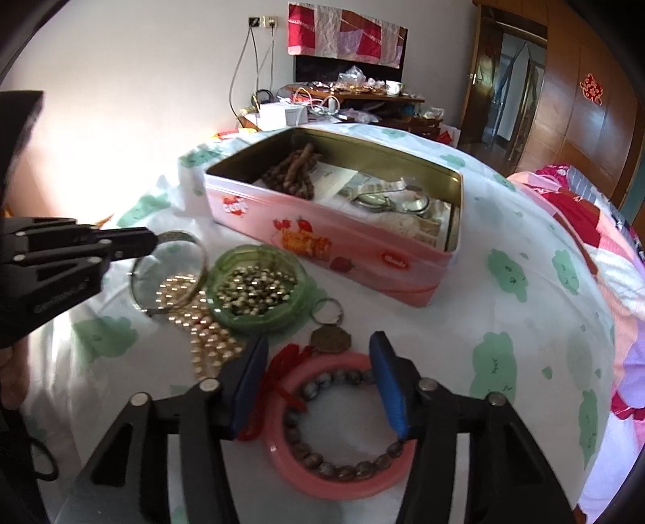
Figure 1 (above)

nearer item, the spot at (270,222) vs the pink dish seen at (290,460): The pink dish seen at (290,460).
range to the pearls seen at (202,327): 13.0 cm.
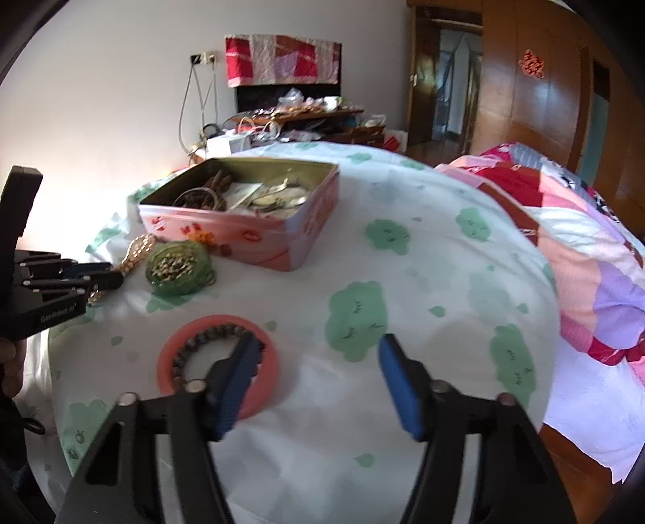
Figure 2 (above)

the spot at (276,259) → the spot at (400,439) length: 15.7 cm.
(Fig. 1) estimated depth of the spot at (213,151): 29.4 cm.
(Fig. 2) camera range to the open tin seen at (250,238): 19.3 cm.
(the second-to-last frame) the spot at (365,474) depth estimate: 8.2 cm.
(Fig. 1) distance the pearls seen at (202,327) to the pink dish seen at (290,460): 8.7 cm.
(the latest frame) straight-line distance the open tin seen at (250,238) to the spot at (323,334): 9.6 cm.
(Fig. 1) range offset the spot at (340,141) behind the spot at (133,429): 20.4 cm.
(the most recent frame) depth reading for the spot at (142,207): 21.6 cm.
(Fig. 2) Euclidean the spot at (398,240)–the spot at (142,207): 27.4 cm.
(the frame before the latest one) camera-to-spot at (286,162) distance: 24.2 cm.
